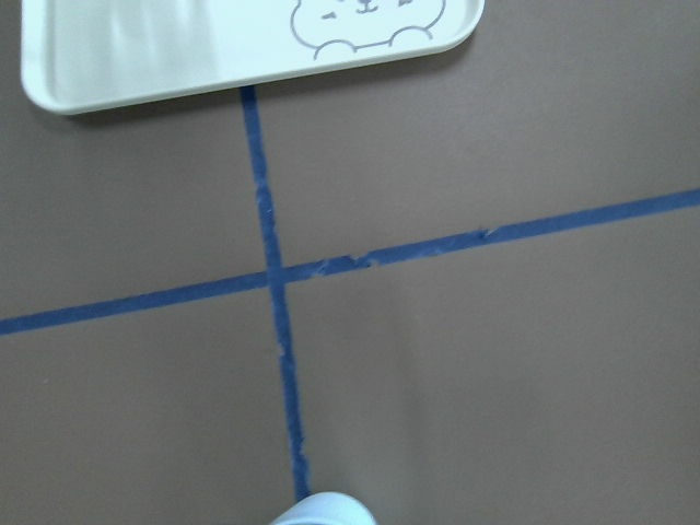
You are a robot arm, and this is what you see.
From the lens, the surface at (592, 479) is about 28.1 cm away.
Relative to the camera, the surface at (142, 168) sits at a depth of 33.4 cm.
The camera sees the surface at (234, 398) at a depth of 30.4 cm.
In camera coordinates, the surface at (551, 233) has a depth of 30.6 cm.
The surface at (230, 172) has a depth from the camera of 32.9 cm.
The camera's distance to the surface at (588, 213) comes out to 30.6 cm.
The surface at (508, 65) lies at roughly 32.7 cm from the camera.
